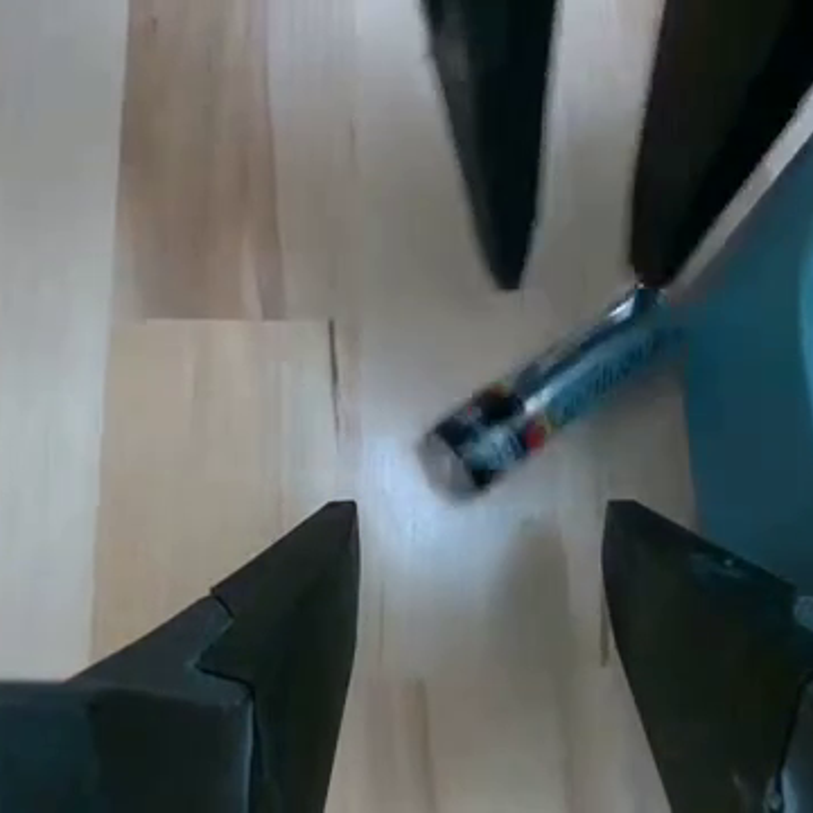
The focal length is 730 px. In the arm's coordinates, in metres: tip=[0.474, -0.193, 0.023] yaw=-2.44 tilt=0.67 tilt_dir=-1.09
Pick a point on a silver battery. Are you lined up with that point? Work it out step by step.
Silver battery: at (547, 405)
Where the gripper would land if lowered vertically: (450, 551)
Offset right in the picture ≈ 0.014 m
Offset up in the picture ≈ 0.023 m
Picture right, in the arm's axes = (cos(yaw), sin(yaw)) = (cos(-2.44), sin(-2.44)) = (-0.764, -0.645)
Picture up, in the arm's axes = (-sin(yaw), cos(yaw)) = (0.645, -0.764)
Move = offset right × picture right + offset up × picture up = 0.014 × (-0.764, -0.645) + 0.023 × (0.645, -0.764) = (0.004, -0.027) m
Target = tip + move = (0.474, -0.193) + (0.004, -0.027) = (0.478, -0.220) m
Distance to move = √(0.004² + (-0.027)²) = 0.027 m
Lined up (within 0.02 m)? 0.027 ≥ 0.02, so no
